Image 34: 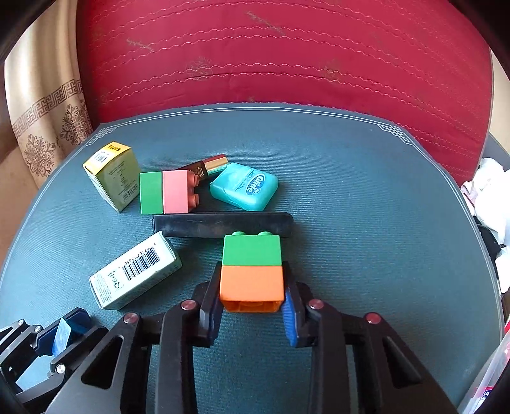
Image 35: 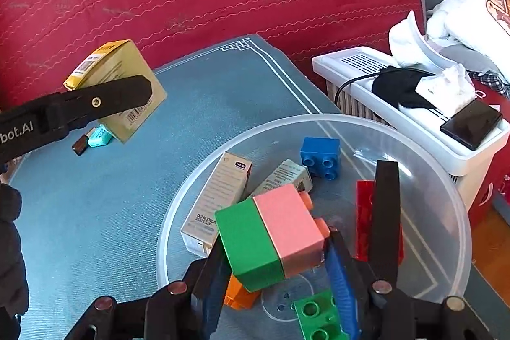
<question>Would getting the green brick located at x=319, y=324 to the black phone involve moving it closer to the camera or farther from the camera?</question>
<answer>farther</answer>
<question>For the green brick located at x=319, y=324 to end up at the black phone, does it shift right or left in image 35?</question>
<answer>right</answer>
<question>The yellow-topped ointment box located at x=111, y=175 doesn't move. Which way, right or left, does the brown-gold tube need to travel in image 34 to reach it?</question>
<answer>left</answer>
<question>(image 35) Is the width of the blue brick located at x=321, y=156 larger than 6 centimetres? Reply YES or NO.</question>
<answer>NO</answer>
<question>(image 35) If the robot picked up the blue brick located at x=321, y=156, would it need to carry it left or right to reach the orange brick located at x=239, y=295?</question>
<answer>left</answer>
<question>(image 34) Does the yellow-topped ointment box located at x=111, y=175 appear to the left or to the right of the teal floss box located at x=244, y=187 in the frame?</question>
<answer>left</answer>
